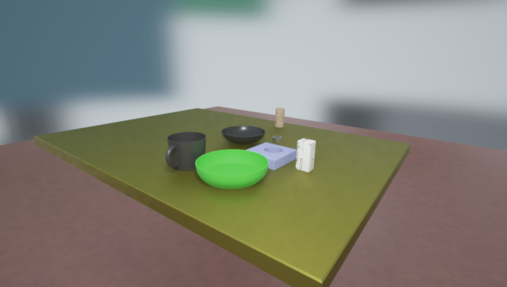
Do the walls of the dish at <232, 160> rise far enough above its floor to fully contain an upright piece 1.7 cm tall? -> Yes.
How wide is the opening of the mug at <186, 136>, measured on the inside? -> ~8.0 cm.
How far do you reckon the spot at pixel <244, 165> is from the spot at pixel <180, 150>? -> ~13.9 cm.
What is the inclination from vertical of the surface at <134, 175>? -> ~90°.
